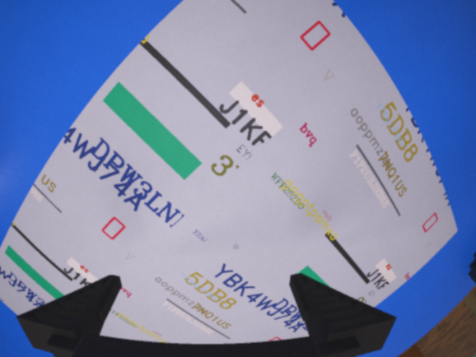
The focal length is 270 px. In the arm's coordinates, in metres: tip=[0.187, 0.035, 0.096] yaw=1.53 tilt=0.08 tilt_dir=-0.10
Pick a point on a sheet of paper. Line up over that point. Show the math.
Sheet of paper: pixel (232, 171)
Spot straight below the gripper: (205, 260)
Offset right in the picture ≈ 0.013 m
Offset up in the picture ≈ 0.047 m
Picture right, in the arm's axes = (cos(yaw), sin(yaw)) = (cos(1.53), sin(1.53)) = (0.041, 0.999)
Picture up, in the arm's axes = (-sin(yaw), cos(yaw)) = (-0.999, 0.041)
Move = offset right * picture right + offset up * picture up = 0.013 * (0.041, 0.999) + 0.047 * (-0.999, 0.041) = (-0.046, 0.015) m
Goal = tip + move = (0.187, 0.035) + (-0.046, 0.015) = (0.141, 0.050) m
Length of the move = sqrt((-0.046)^2 + 0.015^2) = 0.048 m
Lined up before the move (within 0.02 m)? 0.048 >= 0.02, so no
